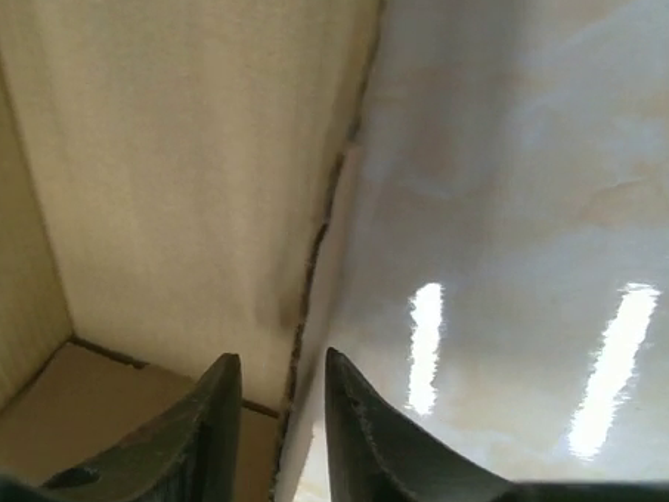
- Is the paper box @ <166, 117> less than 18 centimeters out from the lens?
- Yes.
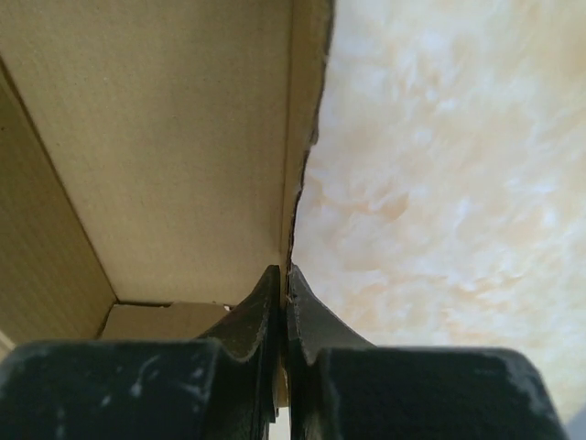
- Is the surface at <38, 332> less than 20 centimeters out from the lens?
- Yes.
